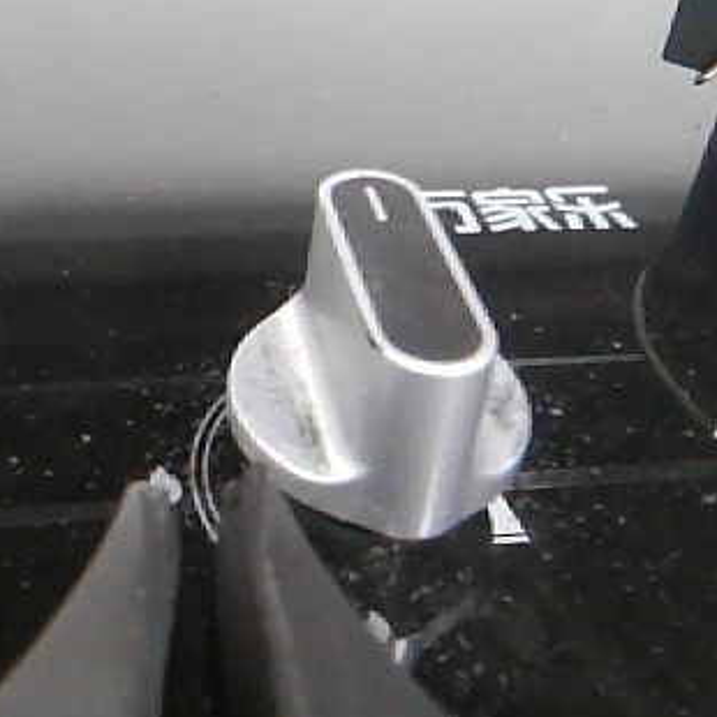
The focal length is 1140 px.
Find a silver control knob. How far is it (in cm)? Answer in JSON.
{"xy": [378, 403], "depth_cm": 14.2}
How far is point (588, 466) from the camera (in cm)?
17.5
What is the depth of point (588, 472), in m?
0.17
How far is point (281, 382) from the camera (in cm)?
16.4
